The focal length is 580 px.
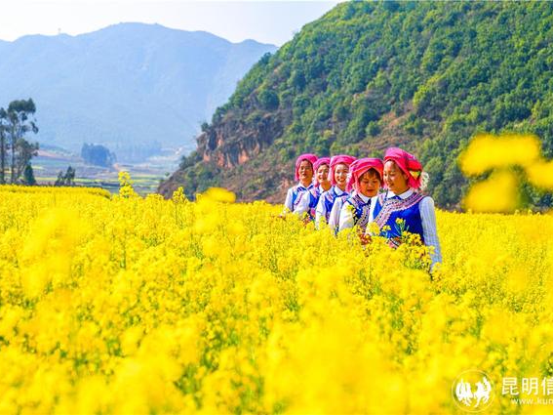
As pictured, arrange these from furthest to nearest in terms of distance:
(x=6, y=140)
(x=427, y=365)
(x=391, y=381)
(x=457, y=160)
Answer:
(x=6, y=140), (x=457, y=160), (x=427, y=365), (x=391, y=381)

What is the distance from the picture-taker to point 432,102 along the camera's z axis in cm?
5800

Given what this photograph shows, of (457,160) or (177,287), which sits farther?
(457,160)

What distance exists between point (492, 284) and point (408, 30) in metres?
72.8

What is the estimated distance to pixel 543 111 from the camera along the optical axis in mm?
45194

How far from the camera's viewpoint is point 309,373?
7.12ft

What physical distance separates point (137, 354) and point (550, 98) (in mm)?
49576

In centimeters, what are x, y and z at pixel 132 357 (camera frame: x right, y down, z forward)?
(-73, 76, 298)

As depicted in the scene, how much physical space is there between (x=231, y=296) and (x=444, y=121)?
54951 millimetres

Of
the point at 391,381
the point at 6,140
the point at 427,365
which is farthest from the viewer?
the point at 6,140

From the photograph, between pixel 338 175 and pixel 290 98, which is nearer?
pixel 338 175

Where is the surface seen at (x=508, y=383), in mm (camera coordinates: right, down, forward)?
(1281, 969, 3191)

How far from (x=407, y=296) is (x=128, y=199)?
4805 mm

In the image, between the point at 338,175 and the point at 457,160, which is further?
the point at 457,160

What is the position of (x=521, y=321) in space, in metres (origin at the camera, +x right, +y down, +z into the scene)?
(1.56, 0.73, 3.68)

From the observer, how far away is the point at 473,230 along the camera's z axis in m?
11.0

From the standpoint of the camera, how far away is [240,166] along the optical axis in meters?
76.8

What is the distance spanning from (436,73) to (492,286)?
61154mm

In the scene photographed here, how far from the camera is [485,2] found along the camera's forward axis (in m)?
67.3

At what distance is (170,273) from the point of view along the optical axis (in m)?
3.88

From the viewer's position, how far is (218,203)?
8850 millimetres

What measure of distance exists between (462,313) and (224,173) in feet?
245

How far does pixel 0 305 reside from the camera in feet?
12.8
